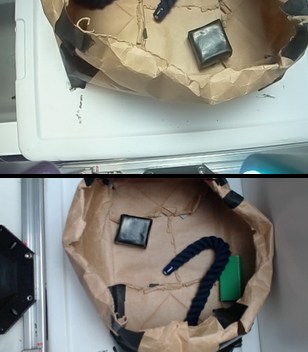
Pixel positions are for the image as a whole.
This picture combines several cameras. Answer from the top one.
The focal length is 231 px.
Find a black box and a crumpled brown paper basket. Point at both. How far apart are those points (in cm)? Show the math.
Black box: pixel (209, 45), depth ≈ 27.4 cm
Crumpled brown paper basket: pixel (164, 73), depth ≈ 17.5 cm
Difference in the image plane ≈ 7.6 cm
Depth difference = 27.4 - 17.5 = 9.9 cm
Total distance = √(difference in the image plane² + depth difference²) = √(7.6² + 9.9²) = 12.5 cm
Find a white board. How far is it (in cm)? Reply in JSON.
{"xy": [164, 126], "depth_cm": 29.1}
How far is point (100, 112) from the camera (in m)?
0.297
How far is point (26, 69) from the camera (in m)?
0.306
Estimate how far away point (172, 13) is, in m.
0.306
